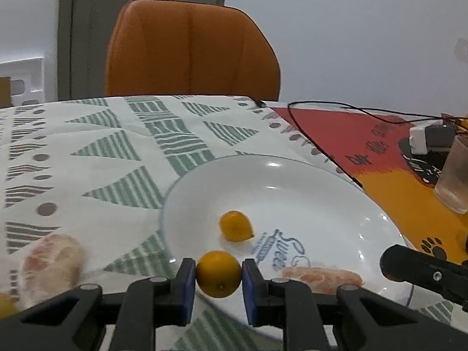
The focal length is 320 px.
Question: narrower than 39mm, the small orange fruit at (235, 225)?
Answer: yes

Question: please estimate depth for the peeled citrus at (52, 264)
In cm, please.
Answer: 18.9

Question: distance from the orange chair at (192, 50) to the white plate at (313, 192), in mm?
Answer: 590

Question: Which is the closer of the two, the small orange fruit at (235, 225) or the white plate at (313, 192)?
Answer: small orange fruit

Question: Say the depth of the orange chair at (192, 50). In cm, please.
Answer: 74.2

